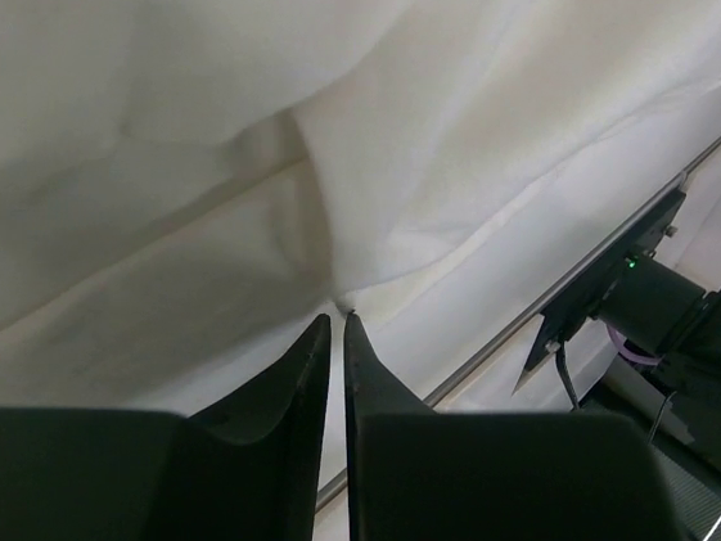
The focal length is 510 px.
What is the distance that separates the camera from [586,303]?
0.398m

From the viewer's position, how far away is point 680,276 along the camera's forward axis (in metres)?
0.381

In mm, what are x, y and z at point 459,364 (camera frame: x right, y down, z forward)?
(58, 55, 300)

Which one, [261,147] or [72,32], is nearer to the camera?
[72,32]

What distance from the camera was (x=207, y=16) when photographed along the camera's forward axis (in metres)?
0.077

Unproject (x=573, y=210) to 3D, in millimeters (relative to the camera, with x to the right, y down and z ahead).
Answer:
(117, -33, 276)

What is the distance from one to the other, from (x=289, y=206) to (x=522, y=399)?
1.365ft

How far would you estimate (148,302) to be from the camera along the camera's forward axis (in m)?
0.107

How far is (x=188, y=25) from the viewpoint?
0.076 meters

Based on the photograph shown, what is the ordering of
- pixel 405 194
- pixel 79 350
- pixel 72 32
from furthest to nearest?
pixel 405 194 → pixel 79 350 → pixel 72 32

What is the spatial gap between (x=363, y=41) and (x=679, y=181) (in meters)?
0.417

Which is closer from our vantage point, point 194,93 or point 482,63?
point 194,93

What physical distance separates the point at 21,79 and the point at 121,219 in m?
0.031

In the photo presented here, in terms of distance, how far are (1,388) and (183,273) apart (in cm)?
4.0

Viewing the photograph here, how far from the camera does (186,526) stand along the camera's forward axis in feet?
0.140

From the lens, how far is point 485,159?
13.4cm

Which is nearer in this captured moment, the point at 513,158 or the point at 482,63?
the point at 482,63

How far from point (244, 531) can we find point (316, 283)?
0.299 ft

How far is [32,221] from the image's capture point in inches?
3.19

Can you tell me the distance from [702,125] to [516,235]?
238mm

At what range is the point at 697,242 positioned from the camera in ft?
2.163

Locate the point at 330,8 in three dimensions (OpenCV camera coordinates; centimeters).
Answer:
(-0.5, -4.6, 8.8)

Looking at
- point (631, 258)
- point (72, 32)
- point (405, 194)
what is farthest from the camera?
point (631, 258)
